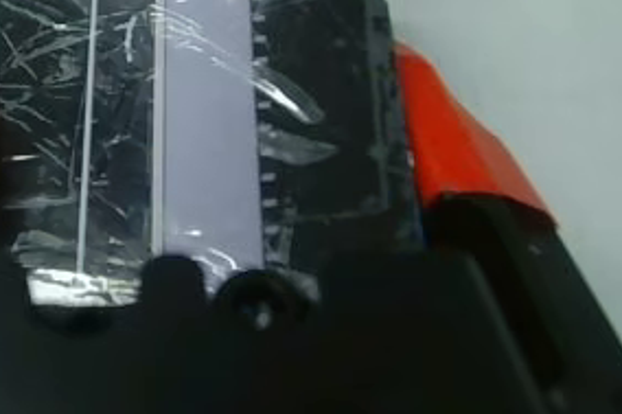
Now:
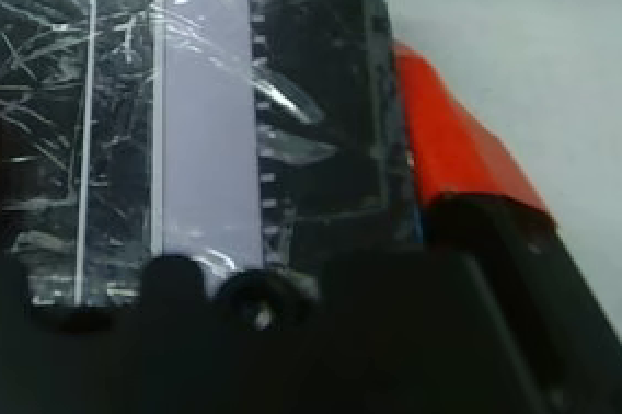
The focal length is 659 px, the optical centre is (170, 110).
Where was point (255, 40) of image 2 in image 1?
moved
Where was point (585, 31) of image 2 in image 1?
out of view
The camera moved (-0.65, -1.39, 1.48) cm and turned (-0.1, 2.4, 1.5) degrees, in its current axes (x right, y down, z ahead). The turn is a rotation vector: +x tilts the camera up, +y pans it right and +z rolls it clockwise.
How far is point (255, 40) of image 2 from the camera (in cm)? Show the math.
In image 1: it moved, so can't triangulate
Estimated depth ≈ 10.3 cm
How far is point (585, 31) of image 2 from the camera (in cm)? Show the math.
In image 1: out of view, so can't triangulate
Estimated depth ≈ 15.9 cm
